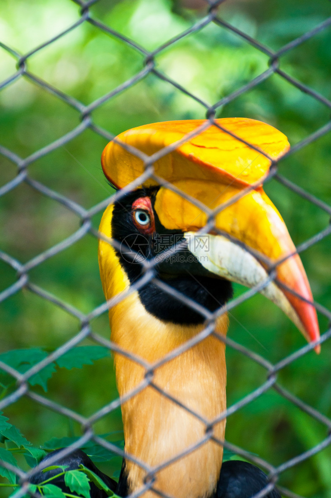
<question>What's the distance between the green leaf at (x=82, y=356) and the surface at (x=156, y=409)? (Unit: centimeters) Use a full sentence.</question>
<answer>distance from the green leaf at (x=82, y=356) to the surface at (x=156, y=409) is roughly 8.6 centimeters</answer>
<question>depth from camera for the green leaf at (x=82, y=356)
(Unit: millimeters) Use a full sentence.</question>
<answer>Along the camera's viewing axis, the green leaf at (x=82, y=356) is 695 millimeters out.</answer>
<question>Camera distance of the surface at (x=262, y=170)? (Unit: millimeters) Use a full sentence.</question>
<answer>Looking through the camera, the surface at (x=262, y=170) is about 552 millimeters away.</answer>
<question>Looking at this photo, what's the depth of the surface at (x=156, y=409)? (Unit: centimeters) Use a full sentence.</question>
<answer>The distance between the lens and the surface at (x=156, y=409) is 67.4 centimeters.</answer>
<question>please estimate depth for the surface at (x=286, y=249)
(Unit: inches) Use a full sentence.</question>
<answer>Along the camera's viewing axis, the surface at (x=286, y=249) is 20.9 inches out.</answer>
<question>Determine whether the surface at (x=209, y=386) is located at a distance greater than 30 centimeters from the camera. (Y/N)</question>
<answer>Y</answer>
